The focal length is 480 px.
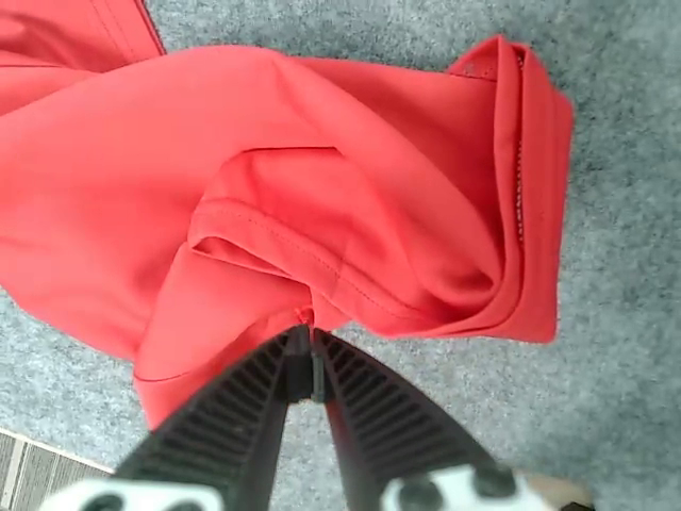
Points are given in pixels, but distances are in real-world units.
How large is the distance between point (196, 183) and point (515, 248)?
124 mm

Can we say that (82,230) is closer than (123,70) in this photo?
No

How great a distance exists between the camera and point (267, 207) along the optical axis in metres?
0.178

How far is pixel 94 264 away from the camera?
0.189 metres

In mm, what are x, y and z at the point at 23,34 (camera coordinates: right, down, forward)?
(-125, -88, 190)

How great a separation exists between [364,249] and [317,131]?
0.049 meters

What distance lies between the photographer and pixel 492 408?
0.241 meters

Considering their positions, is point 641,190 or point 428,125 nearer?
point 428,125

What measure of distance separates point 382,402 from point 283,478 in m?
0.192

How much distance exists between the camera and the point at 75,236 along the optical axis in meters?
0.187

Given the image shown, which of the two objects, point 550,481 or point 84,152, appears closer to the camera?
point 84,152

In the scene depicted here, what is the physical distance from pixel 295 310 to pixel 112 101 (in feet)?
0.329

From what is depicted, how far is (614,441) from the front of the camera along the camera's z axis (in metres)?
0.246

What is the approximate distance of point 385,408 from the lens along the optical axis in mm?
96

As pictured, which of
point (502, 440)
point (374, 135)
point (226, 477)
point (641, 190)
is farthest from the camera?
point (502, 440)

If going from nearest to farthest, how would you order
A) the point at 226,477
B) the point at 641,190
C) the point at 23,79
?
1. the point at 226,477
2. the point at 23,79
3. the point at 641,190

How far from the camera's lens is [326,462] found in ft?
0.848

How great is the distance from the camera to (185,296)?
6.97 inches

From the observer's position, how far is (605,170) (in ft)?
0.691

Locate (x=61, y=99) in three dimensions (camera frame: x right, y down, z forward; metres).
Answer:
(-0.096, -0.054, 0.166)

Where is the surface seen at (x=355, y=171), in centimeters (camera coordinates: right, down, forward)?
(0.7, -3.3, 18.5)

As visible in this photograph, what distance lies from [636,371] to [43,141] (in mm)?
277

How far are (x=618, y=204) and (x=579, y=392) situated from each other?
9.4 centimetres
